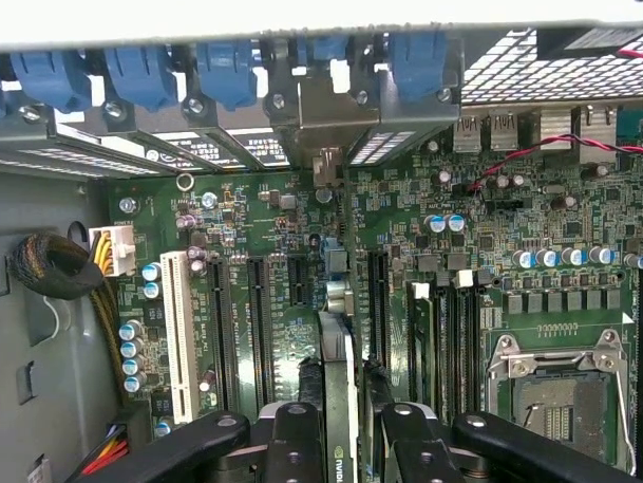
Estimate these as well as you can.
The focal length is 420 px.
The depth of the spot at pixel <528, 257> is 20.9 centimeters.
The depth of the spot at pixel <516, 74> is 13.8 centimeters.
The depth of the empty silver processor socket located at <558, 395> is 22.0 centimeters.
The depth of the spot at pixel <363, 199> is 21.3 centimeters.
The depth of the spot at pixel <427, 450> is 8.6 centimeters.
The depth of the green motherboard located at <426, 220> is 21.4 centimeters.
